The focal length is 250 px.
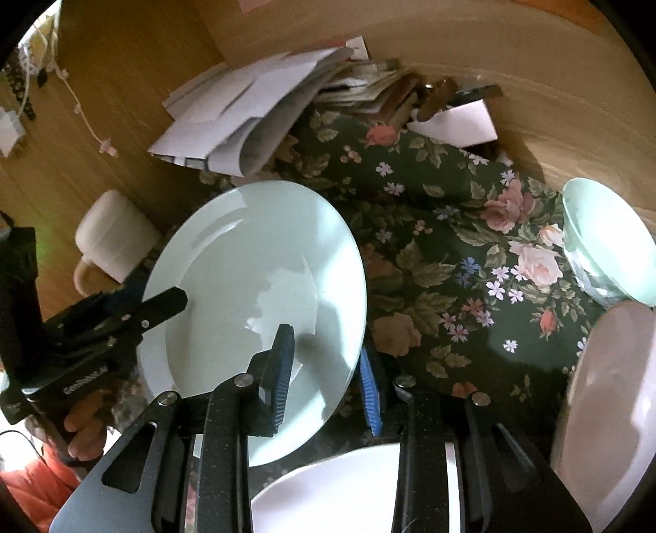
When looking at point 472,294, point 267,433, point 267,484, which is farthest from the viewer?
point 472,294

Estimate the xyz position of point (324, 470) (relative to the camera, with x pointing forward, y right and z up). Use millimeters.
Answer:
(103, 1, -106)

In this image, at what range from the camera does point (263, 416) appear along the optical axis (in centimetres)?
6.7

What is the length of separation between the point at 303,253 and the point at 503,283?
0.152m

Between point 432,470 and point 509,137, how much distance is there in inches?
11.05

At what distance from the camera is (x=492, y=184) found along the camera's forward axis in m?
0.156

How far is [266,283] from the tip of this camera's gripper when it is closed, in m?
0.051

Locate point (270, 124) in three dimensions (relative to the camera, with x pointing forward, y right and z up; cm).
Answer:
(14.2, -3.3, 9.5)

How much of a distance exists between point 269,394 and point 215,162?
150 millimetres

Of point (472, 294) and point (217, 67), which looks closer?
point (472, 294)

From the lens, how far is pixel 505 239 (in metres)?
0.175

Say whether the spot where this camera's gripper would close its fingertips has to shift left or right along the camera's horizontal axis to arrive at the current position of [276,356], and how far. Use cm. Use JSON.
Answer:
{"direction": "left", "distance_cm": 1.8}

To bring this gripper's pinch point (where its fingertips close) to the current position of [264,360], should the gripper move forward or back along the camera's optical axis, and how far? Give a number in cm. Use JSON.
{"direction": "back", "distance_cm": 3.8}

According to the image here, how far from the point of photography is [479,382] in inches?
5.11

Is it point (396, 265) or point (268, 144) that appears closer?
point (268, 144)

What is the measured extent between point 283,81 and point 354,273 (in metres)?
0.143

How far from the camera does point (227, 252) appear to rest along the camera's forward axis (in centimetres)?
17.3

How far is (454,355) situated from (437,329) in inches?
0.90

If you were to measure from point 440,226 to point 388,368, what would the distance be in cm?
16.1

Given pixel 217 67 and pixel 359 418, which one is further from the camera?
pixel 217 67

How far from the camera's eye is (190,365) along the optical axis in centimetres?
16.4

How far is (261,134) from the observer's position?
141 mm

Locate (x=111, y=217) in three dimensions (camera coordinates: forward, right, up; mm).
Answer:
(184, -211, 53)

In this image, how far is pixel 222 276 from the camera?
17.4 cm

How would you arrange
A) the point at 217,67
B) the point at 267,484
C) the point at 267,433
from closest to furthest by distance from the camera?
the point at 267,433
the point at 267,484
the point at 217,67

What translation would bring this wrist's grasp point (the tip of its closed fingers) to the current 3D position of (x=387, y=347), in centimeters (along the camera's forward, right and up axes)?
(3.7, 4.5, -1.7)

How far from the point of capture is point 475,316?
0.154 metres
